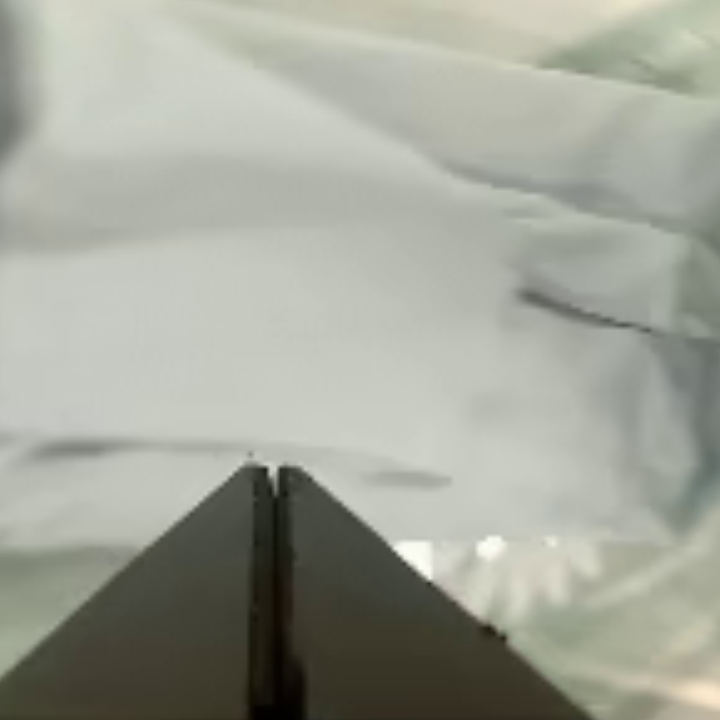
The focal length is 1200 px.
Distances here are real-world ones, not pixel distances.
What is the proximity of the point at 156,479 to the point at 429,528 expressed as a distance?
0.356 feet

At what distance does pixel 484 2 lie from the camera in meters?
0.405

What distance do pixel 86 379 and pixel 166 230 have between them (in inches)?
1.98

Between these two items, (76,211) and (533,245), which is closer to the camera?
(76,211)

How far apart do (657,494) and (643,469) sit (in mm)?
15

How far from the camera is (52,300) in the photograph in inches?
13.29

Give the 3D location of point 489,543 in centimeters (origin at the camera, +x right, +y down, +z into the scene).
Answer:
(4.7, 6.8, 44.5)

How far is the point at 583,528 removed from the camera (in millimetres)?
469

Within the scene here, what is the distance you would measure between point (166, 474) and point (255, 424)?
0.033 meters

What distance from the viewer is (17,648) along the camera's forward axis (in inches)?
13.73

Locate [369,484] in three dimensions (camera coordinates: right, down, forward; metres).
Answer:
(0.003, 0.042, 0.407)

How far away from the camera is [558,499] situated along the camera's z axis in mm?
458

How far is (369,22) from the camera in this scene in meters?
0.381

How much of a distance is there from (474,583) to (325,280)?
13.3cm

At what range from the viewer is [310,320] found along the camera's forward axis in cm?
38.6

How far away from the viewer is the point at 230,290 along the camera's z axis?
369 mm

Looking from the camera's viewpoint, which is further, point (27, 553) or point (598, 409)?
point (598, 409)

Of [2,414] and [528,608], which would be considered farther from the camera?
[528,608]

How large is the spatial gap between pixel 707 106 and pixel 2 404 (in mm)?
270

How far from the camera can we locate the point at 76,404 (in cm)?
34.6

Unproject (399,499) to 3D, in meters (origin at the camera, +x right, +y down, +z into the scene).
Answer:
(0.014, 0.048, 0.415)
